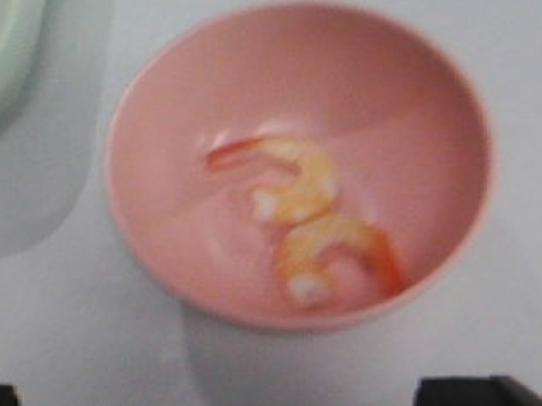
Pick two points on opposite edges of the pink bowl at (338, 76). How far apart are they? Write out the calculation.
True span ≈ 13.1 cm
Opposite edges: (105, 165), (491, 165)
Span in the image = 491 - 105 = 386 px
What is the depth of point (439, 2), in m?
0.38
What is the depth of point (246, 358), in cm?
32.3
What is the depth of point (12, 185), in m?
0.37
